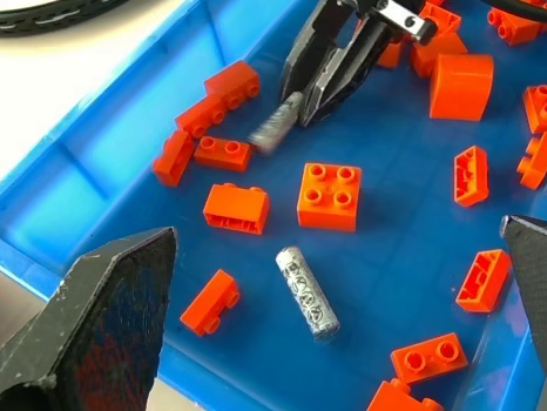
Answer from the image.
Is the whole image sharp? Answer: No, most of it is fairly clear, but the grey piece by the upper gripper is blurred.
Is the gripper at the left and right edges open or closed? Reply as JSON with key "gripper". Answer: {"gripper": "open"}
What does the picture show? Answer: A blue tray holds scattered orange toy bricks and a patterned grey cylinder, with dark gripper jaws at the left and right edges and another gripper at the top beside a blurred grey piece.
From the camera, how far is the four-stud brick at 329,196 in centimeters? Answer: about 23.4 cm
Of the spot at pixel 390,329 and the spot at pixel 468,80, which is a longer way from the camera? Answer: the spot at pixel 468,80
